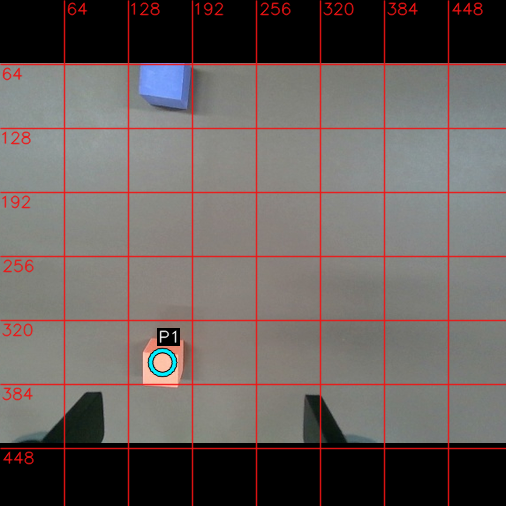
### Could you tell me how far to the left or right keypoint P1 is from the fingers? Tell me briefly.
For keypoint P1: 9.8 cm left.

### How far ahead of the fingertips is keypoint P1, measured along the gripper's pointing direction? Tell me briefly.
40.4 cm more.

